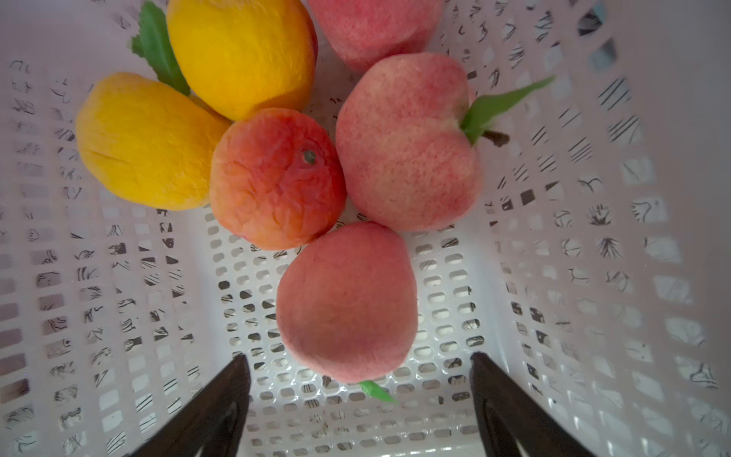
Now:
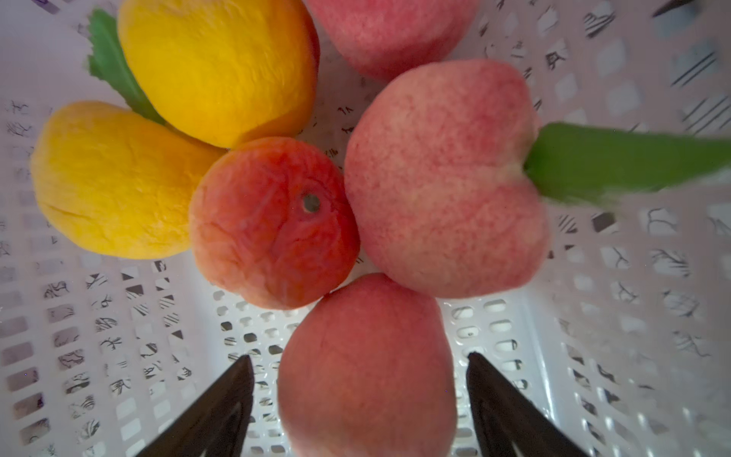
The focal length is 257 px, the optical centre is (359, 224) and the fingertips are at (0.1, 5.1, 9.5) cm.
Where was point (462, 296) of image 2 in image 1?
[420, 220]
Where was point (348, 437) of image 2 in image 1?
[334, 318]
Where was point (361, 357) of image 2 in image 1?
[345, 264]
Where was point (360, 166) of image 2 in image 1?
[348, 123]
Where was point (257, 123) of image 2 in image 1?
[269, 96]
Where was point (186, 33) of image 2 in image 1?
[222, 21]
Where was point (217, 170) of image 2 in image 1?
[238, 125]
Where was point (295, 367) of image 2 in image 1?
[293, 278]
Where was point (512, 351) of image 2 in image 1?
[468, 296]
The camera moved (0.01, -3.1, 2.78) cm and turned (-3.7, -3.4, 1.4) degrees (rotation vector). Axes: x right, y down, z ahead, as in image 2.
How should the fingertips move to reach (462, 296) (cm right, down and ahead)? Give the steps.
Same point in image 1: (420, 220)
Lens distortion: small
Corrected for the turn = (420, 220) rotated by (3.7, 3.4, -1.4) degrees = (436, 201)
Disparity in y = 201 − 296 = -95 px
Pixels from centre = 201 − 224 = -23 px
Depth = (focal length × move down − pixels from centre × move ahead) ÷ disparity = (257 × (-3.1) − (-23) × 2.78) ÷ (-95) = (-796.7 − (-63.94)) ÷ (-95) = -732.76 ÷ (-95) = 7.7 cm
Right of the camera ≈ 3.1 cm
Down from the camera ≈ 2.0 cm
Offset = (right, down, depth) − fingertips = (3.1, 2.0, 7.7) − (0.1, 5.1, 9.5) = (3.0, -3.1, -1.8) cm
Is that point where the fingertips would close? no
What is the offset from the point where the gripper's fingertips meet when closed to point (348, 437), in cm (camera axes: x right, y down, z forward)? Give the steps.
Same point in image 1: (334, 318)
Lens distortion: small
Corrected for the turn = (334, 318) rotated by (3.7, 3.4, -1.4) degrees = (352, 300)
Disparity in y = 300 − 437 = -137 px
Pixels from centre = 300 − 224 = 76 px
Depth = (focal length × move down − pixels from centre × move ahead) ÷ disparity = (257 × (-3.1) − 76 × 2.78) ÷ (-137) = (-796.7 − 211.28) ÷ (-137) = -1007.98 ÷ (-137) = 7.4 cm
Right of the camera ≈ -0.3 cm
Down from the camera ≈ 5.7 cm
Offset = (right, down, depth) − fingertips = (-0.3, 5.7, 7.4) − (0.1, 5.1, 9.5) = (-0.4, 0.6, -2.1) cm
Is that point where the fingertips would close? yes
